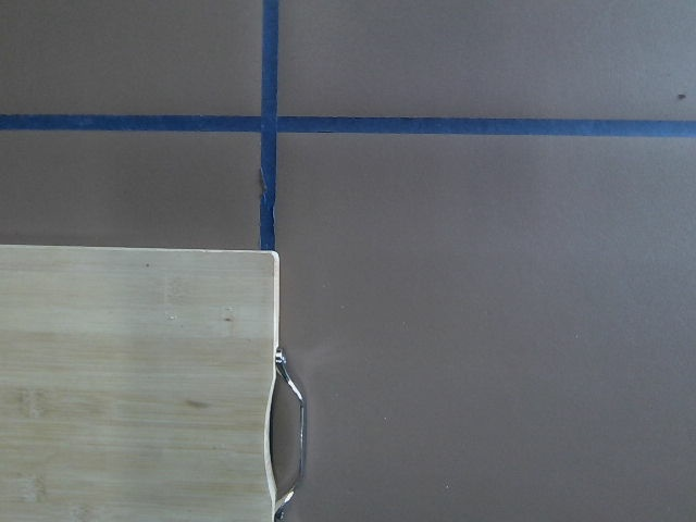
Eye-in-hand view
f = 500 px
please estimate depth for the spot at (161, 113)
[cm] Roughly 32.5 cm.
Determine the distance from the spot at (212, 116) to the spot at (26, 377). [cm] Roughly 20.6 cm.
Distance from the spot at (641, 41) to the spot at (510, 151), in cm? Roughly 10.6 cm.
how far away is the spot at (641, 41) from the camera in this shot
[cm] Roughly 31.5 cm.
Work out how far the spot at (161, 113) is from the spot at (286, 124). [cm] Roughly 8.2 cm.
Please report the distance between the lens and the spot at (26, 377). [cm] Roughly 32.2 cm.
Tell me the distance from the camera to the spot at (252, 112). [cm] Roughly 32.4 cm.
